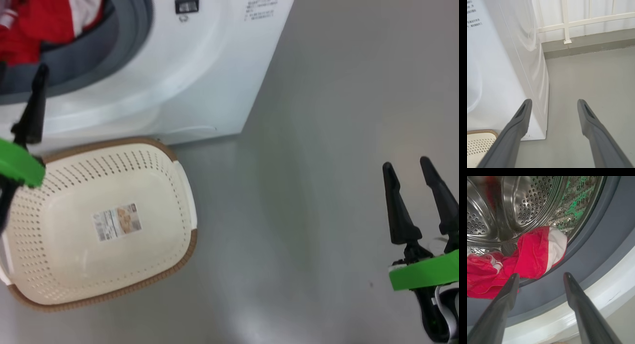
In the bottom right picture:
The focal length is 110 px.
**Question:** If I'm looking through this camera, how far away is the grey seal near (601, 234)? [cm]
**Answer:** 14.5

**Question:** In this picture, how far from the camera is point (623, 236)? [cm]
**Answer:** 12.3

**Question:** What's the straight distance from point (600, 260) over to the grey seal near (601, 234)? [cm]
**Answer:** 3.3

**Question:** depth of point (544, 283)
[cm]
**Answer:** 19.1

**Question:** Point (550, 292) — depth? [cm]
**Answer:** 17.8

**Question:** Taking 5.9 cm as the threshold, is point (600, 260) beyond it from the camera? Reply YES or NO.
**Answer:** YES

